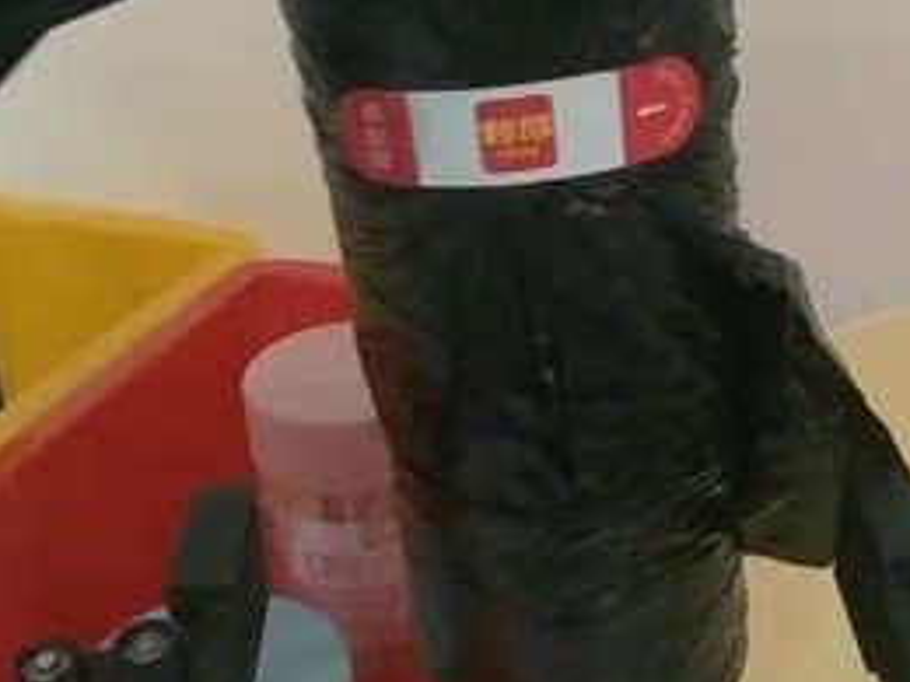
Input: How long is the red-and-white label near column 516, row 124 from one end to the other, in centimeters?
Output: About 3.6 cm.
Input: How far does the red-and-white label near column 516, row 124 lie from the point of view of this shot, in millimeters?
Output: The camera is 133 mm from the red-and-white label near column 516, row 124.
